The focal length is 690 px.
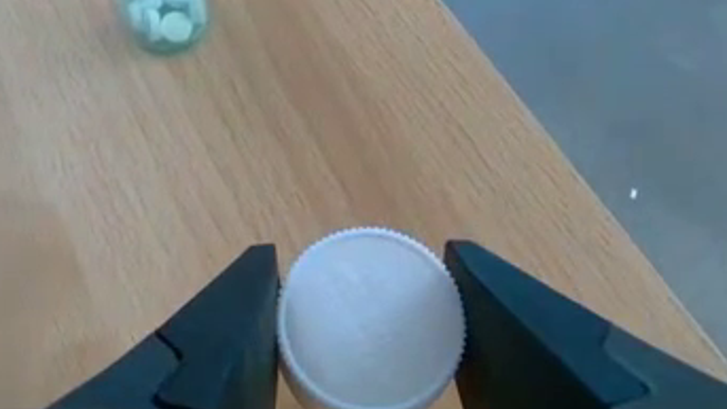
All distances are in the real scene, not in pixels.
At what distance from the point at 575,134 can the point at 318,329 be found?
130.0 centimetres

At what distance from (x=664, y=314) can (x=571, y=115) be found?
1.23 meters

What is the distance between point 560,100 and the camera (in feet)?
4.42

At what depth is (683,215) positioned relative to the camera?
127.6 centimetres

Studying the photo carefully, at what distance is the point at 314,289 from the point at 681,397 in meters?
0.05

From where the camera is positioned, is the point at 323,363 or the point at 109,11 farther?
the point at 109,11

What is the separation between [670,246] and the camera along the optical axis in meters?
1.25

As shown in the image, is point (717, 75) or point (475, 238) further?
point (717, 75)

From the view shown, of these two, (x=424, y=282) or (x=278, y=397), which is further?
(x=278, y=397)

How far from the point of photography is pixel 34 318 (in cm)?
15.2

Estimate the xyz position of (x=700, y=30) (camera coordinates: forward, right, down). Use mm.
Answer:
(1422, 677, -354)

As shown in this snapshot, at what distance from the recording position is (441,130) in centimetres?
17.7

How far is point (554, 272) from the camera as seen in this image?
6.55 inches

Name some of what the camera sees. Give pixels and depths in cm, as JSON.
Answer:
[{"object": "orange medicine bottle", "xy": [352, 342], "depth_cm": 9.3}]

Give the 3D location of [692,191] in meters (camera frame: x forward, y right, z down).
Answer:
(1.294, 0.589, -0.026)

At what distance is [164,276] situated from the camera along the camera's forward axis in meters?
0.16

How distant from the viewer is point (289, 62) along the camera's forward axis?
0.592ft

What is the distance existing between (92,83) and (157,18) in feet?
0.08
